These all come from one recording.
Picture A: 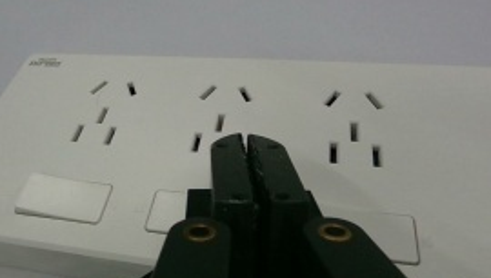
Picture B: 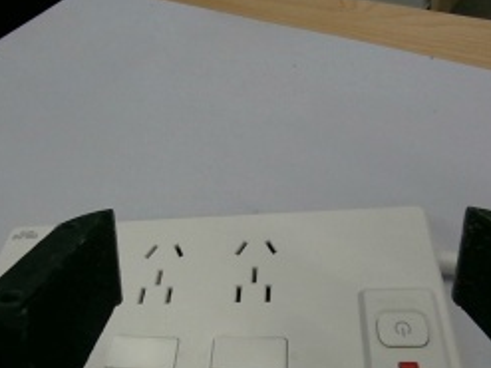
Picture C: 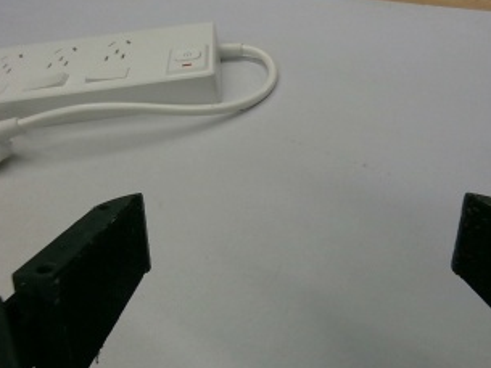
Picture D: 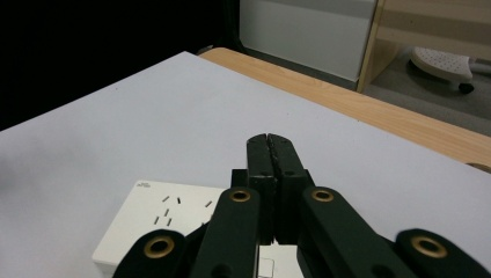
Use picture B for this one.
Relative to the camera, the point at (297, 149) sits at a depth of 11 inches.
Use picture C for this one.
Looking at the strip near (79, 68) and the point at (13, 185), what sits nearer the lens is the point at (13, 185).
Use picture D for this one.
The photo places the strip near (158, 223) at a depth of 9 inches.
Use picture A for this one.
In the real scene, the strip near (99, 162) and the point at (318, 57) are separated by 4 inches, point to point.
